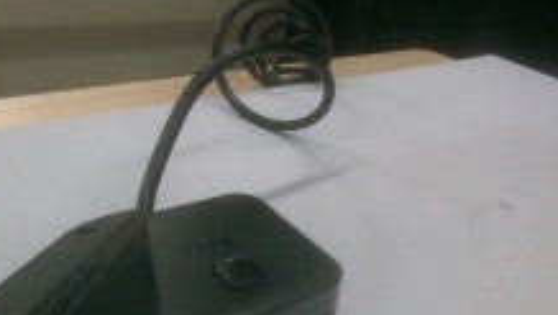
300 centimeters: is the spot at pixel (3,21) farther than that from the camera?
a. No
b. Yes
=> a. No
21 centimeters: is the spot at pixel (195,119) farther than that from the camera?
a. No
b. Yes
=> b. Yes
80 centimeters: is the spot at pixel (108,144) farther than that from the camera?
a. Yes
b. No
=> b. No
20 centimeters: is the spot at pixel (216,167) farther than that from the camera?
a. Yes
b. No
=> a. Yes
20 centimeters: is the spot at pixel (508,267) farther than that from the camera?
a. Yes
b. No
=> a. Yes
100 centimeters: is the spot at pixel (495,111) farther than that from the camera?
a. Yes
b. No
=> b. No
